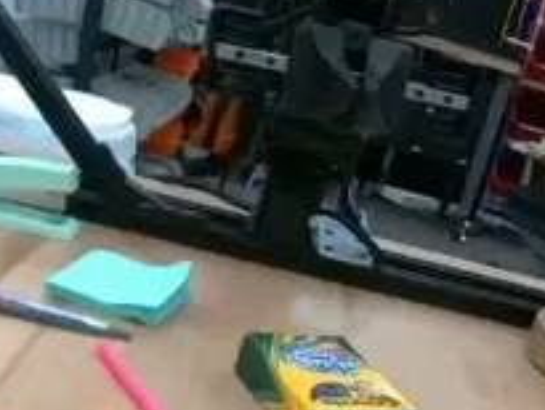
Query: what depth is the surface at <144, 81> at
Reply in plain English.
Result: It's roughly 3088 millimetres from the lens.
Query: Checking: how far is the surface at <357, 336> from the surface at <144, 81>? Reply in plain English.
Result: I get 2546 millimetres.
Query: What's the straight distance from the surface at <426, 203> over to the surface at <168, 331>? Reply in plain English.
Result: Around 3422 millimetres, point to point.
Query: Which of the surface at <150, 46> and the surface at <357, 336> is at the front, depth-wise? Reply in plain English.
Result: The surface at <357, 336> sits closer.
Query: What's the camera's distance to the surface at <168, 331>? Reply in plain English.
Result: It's roughly 572 millimetres from the lens.
Query: the surface at <73, 131> further from lens than the surface at <426, 203>
Return a boolean.
Result: false
